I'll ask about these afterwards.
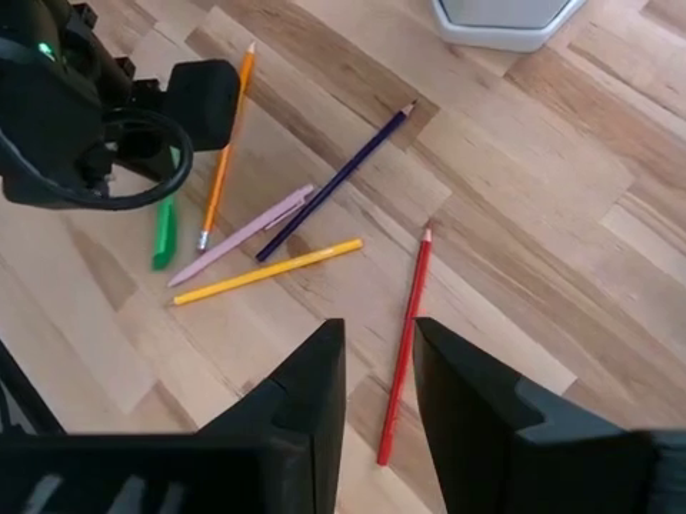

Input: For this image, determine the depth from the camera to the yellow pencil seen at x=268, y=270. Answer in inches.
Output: approx. 14.2 inches
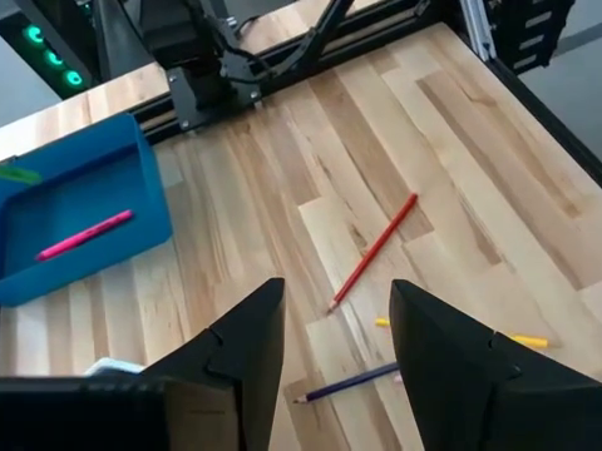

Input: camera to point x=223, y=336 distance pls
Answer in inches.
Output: approx. 2.8 inches
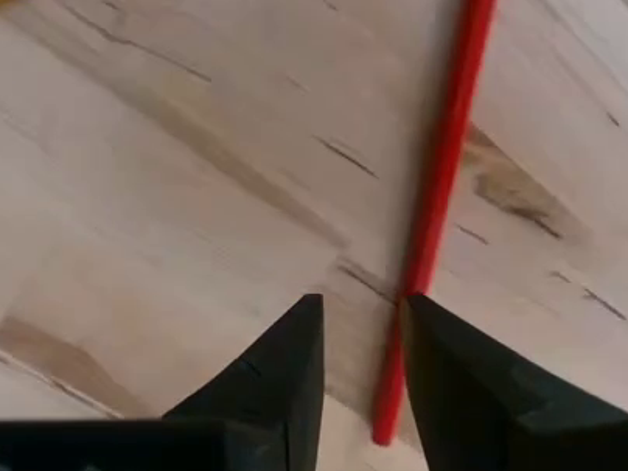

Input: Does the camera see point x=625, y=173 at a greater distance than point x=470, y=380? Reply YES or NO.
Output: YES
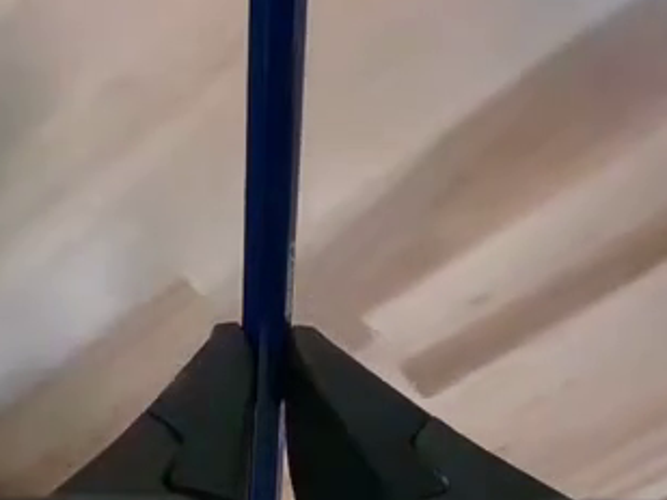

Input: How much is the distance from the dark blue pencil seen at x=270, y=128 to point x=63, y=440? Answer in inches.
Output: approx. 10.1 inches
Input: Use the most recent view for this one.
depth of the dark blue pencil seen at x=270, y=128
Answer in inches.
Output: approx. 3.7 inches
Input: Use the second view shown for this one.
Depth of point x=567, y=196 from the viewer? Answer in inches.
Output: approx. 17.6 inches
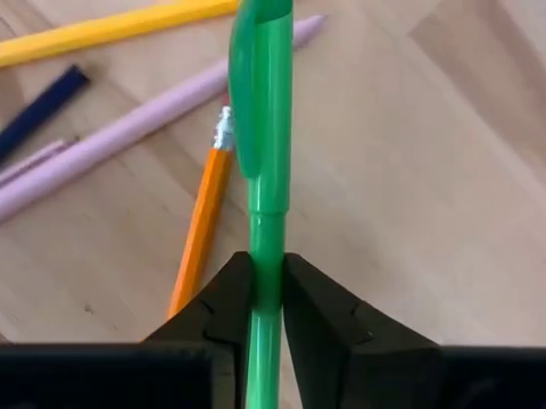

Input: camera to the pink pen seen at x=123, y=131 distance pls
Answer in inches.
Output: approx. 5.0 inches
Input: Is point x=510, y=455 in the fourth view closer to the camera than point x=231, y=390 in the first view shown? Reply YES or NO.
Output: YES
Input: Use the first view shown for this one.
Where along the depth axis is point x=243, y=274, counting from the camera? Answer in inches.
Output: approx. 14.4 inches
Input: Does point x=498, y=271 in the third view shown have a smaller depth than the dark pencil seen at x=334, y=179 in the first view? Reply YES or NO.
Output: YES
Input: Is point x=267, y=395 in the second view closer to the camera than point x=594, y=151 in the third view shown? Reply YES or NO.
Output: YES
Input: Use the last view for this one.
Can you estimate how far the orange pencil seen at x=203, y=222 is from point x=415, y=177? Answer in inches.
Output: approx. 3.2 inches
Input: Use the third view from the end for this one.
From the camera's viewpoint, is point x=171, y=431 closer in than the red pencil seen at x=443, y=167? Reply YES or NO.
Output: YES
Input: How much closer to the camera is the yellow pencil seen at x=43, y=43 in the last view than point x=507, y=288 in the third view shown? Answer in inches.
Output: 1.0 inches
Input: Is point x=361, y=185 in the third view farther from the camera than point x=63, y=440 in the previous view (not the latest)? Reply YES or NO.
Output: NO
